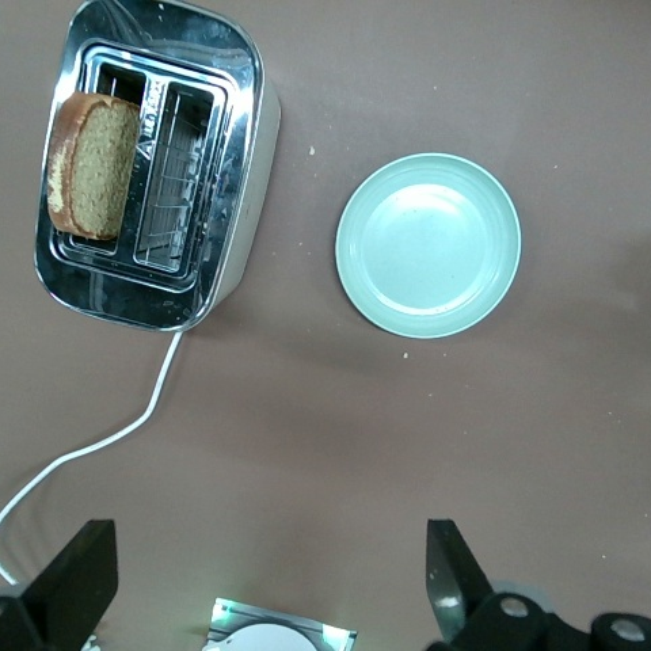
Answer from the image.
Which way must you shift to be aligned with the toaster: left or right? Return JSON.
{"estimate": "left"}
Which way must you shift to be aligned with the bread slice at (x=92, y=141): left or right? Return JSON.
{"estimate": "left"}
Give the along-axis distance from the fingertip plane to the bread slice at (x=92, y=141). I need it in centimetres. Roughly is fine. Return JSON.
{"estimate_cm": 22}
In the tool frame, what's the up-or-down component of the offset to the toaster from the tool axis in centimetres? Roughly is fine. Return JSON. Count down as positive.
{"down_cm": -24}
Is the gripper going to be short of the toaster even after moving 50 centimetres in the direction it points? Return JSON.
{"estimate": false}
